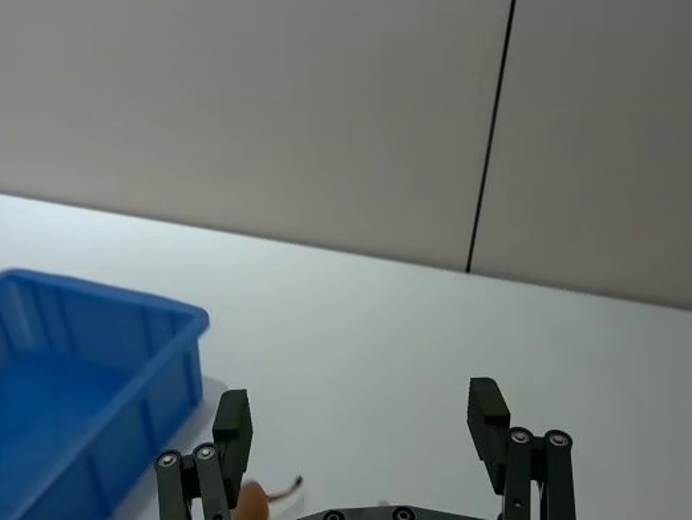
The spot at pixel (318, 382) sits 40.5 cm from the camera.
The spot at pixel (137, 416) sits 30.2 cm from the camera.
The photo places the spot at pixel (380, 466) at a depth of 33.7 cm.
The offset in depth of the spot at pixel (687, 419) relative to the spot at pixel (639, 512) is 6.7 cm.
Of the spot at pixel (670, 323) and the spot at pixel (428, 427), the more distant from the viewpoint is the spot at pixel (670, 323).
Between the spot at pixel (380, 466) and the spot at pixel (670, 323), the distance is 32.7 cm.
